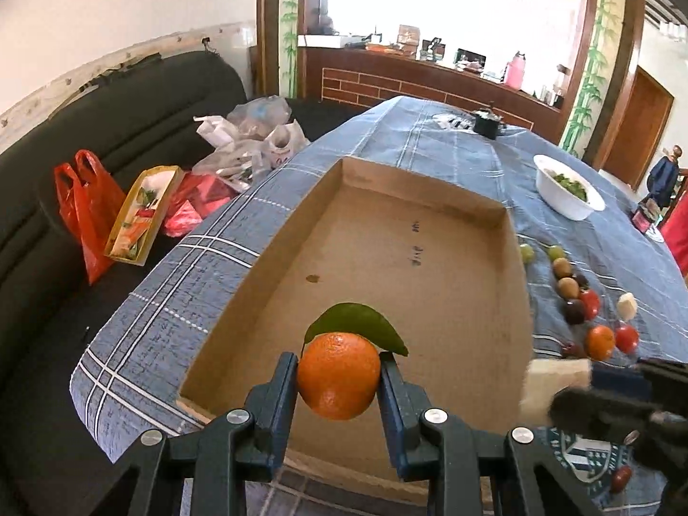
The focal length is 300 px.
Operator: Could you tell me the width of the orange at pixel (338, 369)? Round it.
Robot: 3cm
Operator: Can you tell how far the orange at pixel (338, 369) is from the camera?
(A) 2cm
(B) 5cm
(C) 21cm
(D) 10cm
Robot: D
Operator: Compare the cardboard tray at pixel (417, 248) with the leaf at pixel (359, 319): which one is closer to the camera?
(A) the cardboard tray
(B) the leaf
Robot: B
